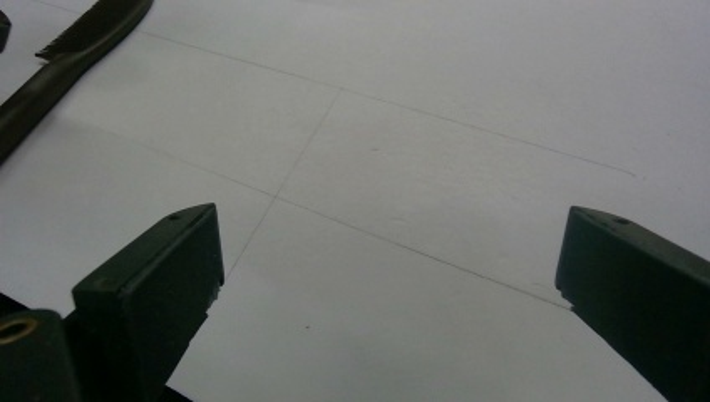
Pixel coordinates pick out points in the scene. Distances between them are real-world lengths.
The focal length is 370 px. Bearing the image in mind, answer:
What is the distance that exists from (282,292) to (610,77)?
0.849 ft

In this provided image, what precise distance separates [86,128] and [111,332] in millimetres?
249

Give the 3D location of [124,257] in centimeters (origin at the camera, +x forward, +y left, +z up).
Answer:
(6.8, 4.3, -1.1)

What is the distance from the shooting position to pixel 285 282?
191 mm

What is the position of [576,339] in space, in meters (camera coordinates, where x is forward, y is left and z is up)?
(0.172, -0.106, -0.066)

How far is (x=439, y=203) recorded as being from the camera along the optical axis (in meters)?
0.209

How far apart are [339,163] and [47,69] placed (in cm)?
22.2

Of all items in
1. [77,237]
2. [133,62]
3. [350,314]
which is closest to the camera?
[350,314]

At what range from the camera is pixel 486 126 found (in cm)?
23.4

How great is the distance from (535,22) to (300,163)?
0.697 ft

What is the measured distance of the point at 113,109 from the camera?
0.255 metres

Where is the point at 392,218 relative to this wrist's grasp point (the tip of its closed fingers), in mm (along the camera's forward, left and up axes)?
(94, -13, -4)

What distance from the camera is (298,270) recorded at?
0.194 meters

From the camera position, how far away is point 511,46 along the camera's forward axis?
0.874 ft

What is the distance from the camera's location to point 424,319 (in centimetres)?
18.0

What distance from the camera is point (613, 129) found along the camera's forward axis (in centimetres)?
22.8

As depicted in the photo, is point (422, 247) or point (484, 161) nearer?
point (422, 247)

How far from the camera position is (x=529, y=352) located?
170 millimetres

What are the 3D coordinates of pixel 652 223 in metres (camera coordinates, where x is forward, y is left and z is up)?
(0.199, -0.164, -0.013)

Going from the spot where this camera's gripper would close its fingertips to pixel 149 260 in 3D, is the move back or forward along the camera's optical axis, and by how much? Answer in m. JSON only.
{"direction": "back", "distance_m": 0.046}

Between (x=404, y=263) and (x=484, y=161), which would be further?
(x=484, y=161)

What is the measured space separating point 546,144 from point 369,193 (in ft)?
0.378

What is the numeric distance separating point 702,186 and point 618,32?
13.2cm

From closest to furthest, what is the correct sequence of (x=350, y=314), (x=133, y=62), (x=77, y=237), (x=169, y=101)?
(x=350, y=314) < (x=77, y=237) < (x=169, y=101) < (x=133, y=62)

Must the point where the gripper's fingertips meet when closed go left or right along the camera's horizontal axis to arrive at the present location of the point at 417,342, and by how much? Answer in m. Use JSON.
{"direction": "right", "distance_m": 0.022}

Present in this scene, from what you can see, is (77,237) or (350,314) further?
(77,237)

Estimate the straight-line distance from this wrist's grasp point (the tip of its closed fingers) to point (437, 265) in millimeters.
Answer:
91
